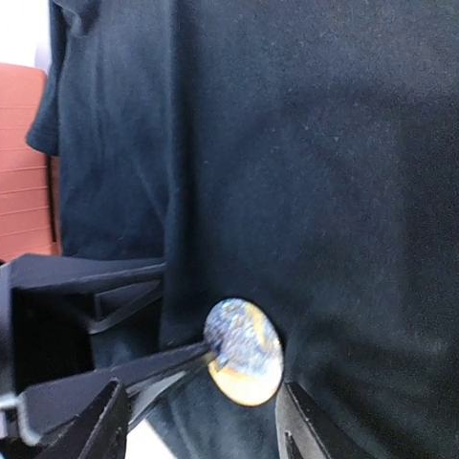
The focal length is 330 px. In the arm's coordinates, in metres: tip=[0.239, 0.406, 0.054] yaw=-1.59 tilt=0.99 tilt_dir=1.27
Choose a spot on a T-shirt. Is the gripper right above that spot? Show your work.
T-shirt: at (297, 150)
Going straight down, the gripper lands at: (269, 368)
Error right in the image ≈ 0.005 m
Error up in the image ≈ 0.076 m
Image right, in the arm's axes = (cos(yaw), sin(yaw)) = (cos(-1.59), sin(-1.59)) = (-0.019, -1.000)
Image up, in the arm's axes = (-sin(yaw), cos(yaw)) = (1.000, -0.019)
Move = error right × image right + error up × image up = 0.005 × (-0.019, -1.000) + 0.076 × (1.000, -0.019) = (0.076, -0.006) m
New position = tip + move = (0.239, 0.406) + (0.076, -0.006) = (0.315, 0.400) m
Distance to move = √(0.076² + (-0.006)²) = 0.076 m
Lined up (within 0.02 m)? 0.076 ≥ 0.02, so no
